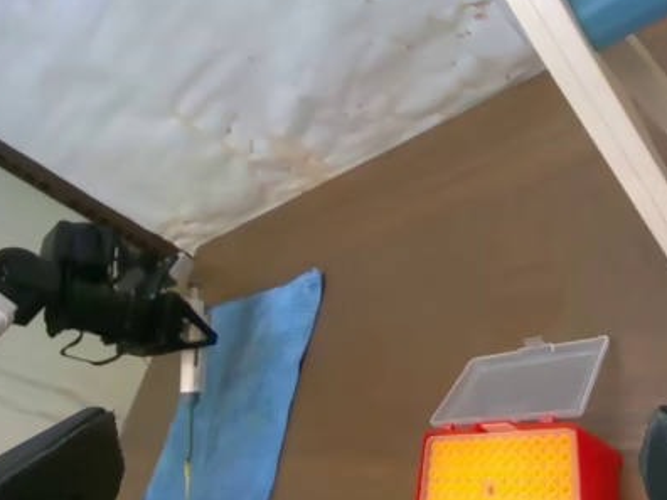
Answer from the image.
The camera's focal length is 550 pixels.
Length of the straight line joining point (39, 137) and point (492, 218)? Use cm.
Answer:
81.6
Checking: how far is point (428, 425) from my camera right now? Use cm.
Answer:
48.6
whats closer to the camera point (21, 409) or point (253, 463)
Answer:
point (253, 463)
Can you see whether point (138, 261) or point (492, 218) is farther from the camera?
Answer:
point (138, 261)
Is the distance from the camera to point (27, 394) smaller than the distance from the camera to point (39, 137)? Yes or no?
Answer:
no
How far apart, point to point, are point (27, 394) and point (21, 409)? Use cm.
Answer:
4.6
